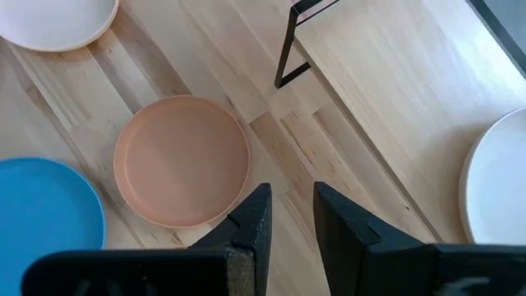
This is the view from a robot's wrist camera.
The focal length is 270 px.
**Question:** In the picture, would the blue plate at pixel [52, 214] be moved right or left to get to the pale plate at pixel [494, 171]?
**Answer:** right

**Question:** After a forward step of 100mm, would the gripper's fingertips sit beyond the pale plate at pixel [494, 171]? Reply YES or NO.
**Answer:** NO.

